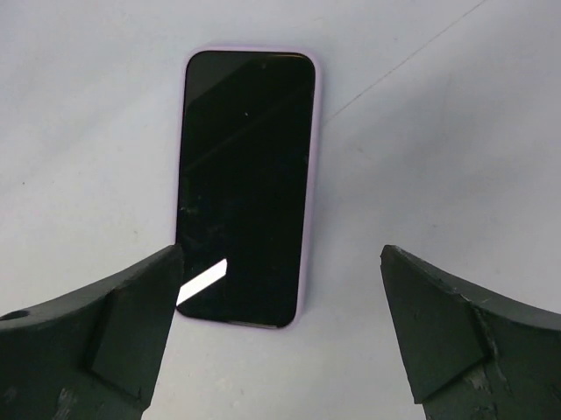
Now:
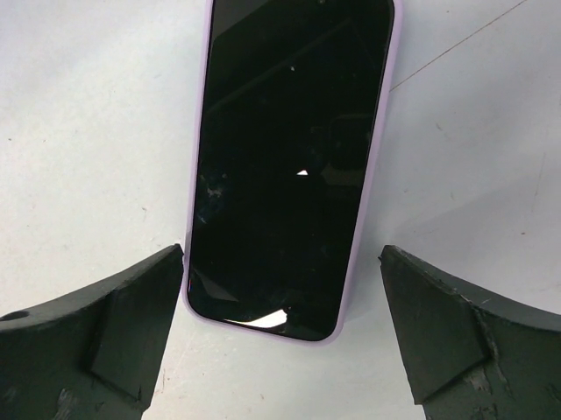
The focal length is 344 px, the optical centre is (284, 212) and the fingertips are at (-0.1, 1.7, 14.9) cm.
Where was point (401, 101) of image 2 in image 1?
[330, 134]
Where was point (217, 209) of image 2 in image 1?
[195, 224]
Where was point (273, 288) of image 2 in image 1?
[243, 286]
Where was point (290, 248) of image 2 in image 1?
[254, 252]
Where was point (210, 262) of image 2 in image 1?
[191, 269]
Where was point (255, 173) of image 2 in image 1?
[223, 195]
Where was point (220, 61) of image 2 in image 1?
[192, 114]
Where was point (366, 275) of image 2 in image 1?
[318, 272]
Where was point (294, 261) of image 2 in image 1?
[259, 262]
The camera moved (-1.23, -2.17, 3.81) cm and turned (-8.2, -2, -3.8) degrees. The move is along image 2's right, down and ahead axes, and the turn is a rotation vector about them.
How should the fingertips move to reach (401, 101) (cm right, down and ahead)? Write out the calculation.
Match in image 1: (330, 134)
Lens distortion: small
Corrected for the turn = (330, 134) rotated by (8.2, 2, 3.8) degrees = (352, 83)
Disparity in x = 352 − 401 = -49 px
Pixels from centre = 352 − 284 = 68 px
Depth = (focal length × move right − pixels from centre × move ahead) ÷ disparity = (344 × (-1.23) − 68 × 3.81) ÷ (-49) = (-423.12 − 259.08) ÷ (-49) = -682.2 ÷ (-49) = 13.9 cm
Right of the camera = (x − centre x) × depth ÷ focal length = (401 − 284) × 13.9 ÷ 344 = 4.7 cm
Down from the camera = (y − centre y) × depth ÷ focal length = (101 − 212) × 13.9 ÷ 344 = -4.5 cm
From the fingertips = (right, down, depth) − fingertips = (4.7, -4.5, 13.9) − (-0.1, 1.7, 14.9) = (4.8, -6.2, -1.0) cm
Between the fingers? no
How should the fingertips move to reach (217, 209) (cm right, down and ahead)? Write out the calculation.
Match in image 1: (195, 224)
Lens distortion: small
Corrected for the turn = (195, 224) rotated by (8.2, 2, 3.8) degrees = (208, 169)
Disparity in y = 169 − 209 = -40 px
Pixels from centre = 169 − 212 = -43 px
Depth = (focal length × move down − pixels from centre × move ahead) ÷ disparity = (344 × (-2.17) − (-43) × 3.81) ÷ (-40) = (-746.48 − (-163.83)) ÷ (-40) = -582.65 ÷ (-40) = 14.6 cm
Right of the camera = (x − centre x) × depth ÷ focal length = (217 − 284) × 14.6 ÷ 344 = -2.8 cm
Down from the camera = (y − centre y) × depth ÷ focal length = (209 − 212) × 14.6 ÷ 344 = -0.1 cm
From the fingertips = (right, down, depth) − fingertips = (-2.8, -0.1, 14.6) − (-0.1, 1.7, 14.9) = (-2.7, -1.8, -0.3) cm
Between the fingers? maybe
